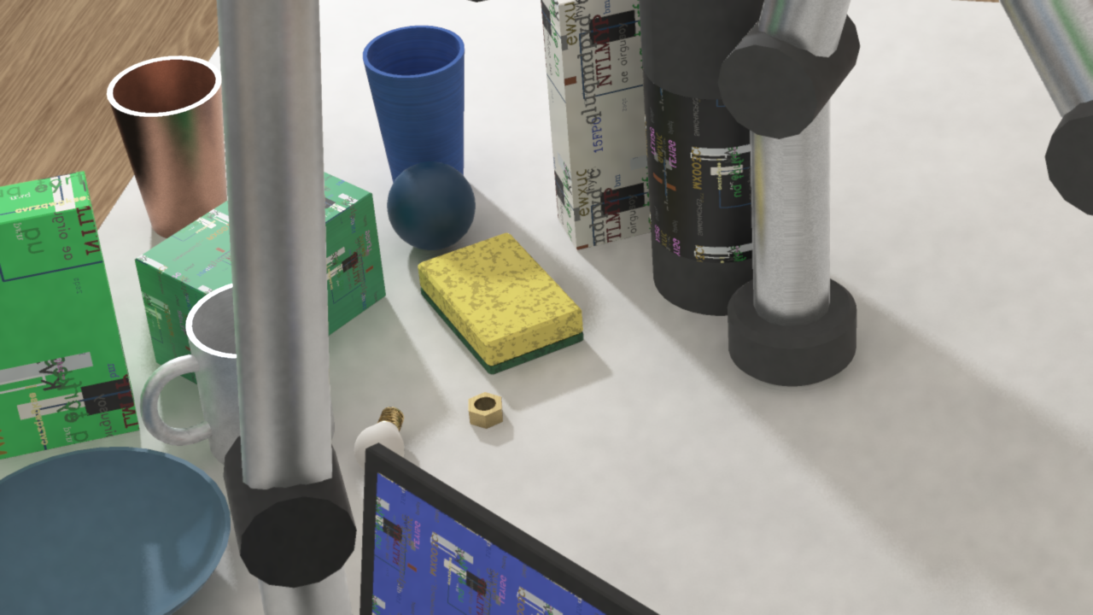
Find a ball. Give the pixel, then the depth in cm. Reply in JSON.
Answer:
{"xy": [431, 206], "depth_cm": 149.6}

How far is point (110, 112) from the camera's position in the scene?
353.0 cm

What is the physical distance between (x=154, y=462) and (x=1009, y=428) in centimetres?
48.3

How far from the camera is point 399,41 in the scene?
1.560 meters

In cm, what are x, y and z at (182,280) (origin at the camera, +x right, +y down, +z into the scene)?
(-21.2, -1.6, 138.9)

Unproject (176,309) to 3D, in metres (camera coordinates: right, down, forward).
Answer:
(-0.219, 0.001, 1.407)

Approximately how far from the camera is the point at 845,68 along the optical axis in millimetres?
1304

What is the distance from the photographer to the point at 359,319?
4.855ft

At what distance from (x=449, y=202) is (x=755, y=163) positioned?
243mm

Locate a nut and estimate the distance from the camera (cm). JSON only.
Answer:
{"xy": [482, 412], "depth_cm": 138.1}

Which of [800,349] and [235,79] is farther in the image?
[800,349]

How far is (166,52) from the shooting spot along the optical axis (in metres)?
3.661

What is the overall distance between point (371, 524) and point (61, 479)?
336mm

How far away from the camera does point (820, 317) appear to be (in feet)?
4.558

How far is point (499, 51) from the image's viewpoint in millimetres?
1730

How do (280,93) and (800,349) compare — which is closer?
(280,93)

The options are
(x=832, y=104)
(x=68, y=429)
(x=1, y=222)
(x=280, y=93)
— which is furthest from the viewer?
(x=832, y=104)

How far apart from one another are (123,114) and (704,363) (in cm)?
40.1

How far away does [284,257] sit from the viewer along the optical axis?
1029mm
